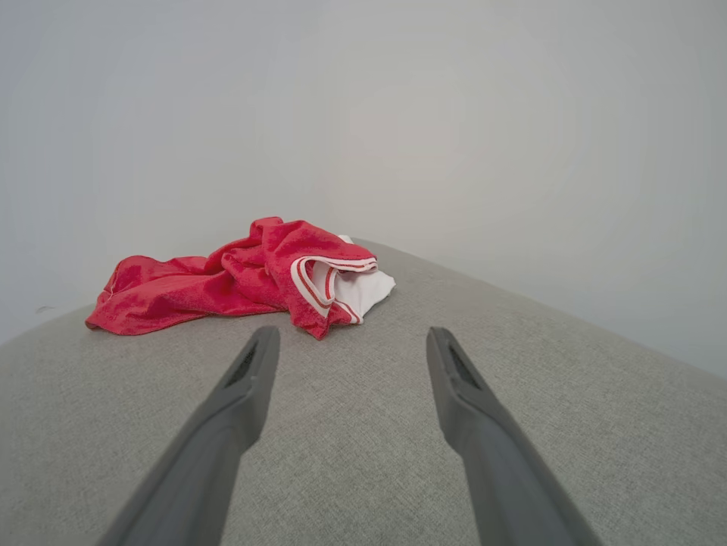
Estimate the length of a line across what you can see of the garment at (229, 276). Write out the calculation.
True span ~ 31.7 cm
Edges: (113, 274), (391, 279)
Span in the image = sqrt((391 - 113)**2 + (279 - 274)**2) = 278 px
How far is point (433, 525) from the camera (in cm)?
18.5
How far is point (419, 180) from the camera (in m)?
0.65
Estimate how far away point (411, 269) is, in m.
0.45
